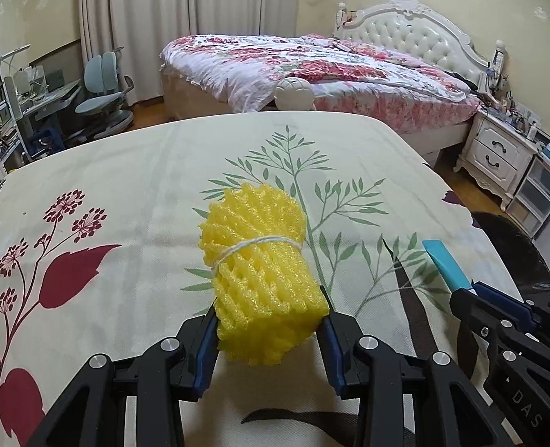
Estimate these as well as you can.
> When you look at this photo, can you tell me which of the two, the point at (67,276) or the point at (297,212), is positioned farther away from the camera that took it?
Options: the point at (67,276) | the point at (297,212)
the point at (67,276)
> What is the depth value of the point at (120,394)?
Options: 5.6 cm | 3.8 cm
5.6 cm
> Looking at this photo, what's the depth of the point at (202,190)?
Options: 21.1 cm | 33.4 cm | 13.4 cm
21.1 cm
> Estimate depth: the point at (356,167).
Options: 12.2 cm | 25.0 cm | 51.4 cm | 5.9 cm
25.0 cm
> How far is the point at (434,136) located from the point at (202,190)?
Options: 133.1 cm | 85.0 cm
133.1 cm
